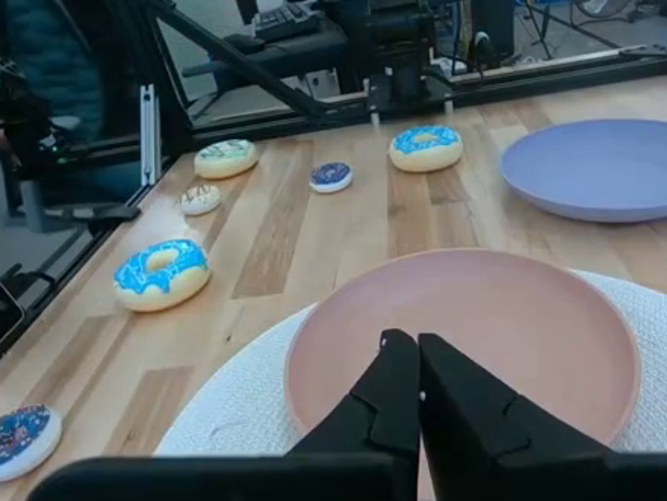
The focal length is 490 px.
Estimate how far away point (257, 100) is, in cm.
85.5
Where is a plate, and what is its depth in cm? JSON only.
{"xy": [598, 170], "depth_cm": 47.5}
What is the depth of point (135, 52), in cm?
68.1
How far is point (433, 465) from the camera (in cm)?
8.9
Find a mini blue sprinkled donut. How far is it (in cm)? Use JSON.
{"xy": [164, 273], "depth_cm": 40.6}
